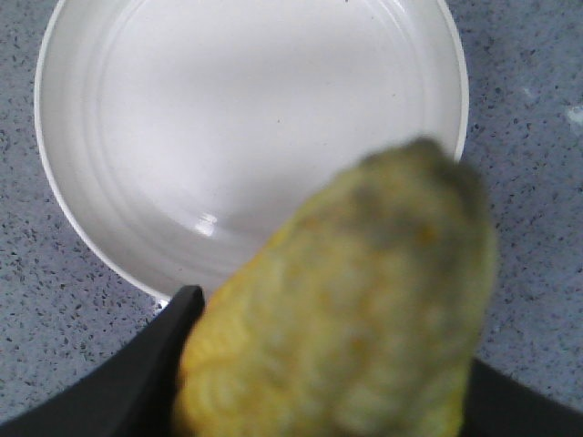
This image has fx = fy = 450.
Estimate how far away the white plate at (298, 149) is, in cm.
20.1
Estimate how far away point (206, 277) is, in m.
0.22
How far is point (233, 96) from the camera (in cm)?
22.1
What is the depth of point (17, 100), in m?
0.23
